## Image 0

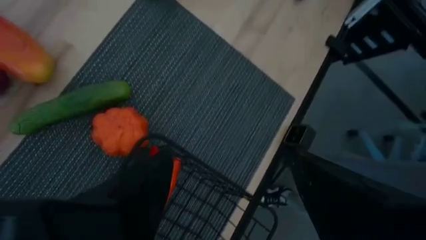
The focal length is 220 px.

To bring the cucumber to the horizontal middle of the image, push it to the right.
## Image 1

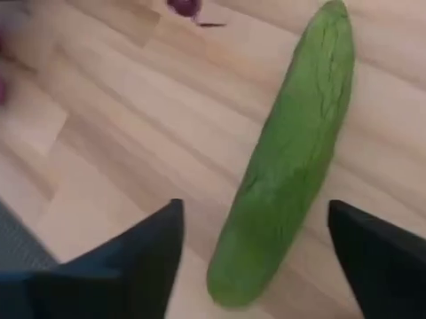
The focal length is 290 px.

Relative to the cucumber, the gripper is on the left.
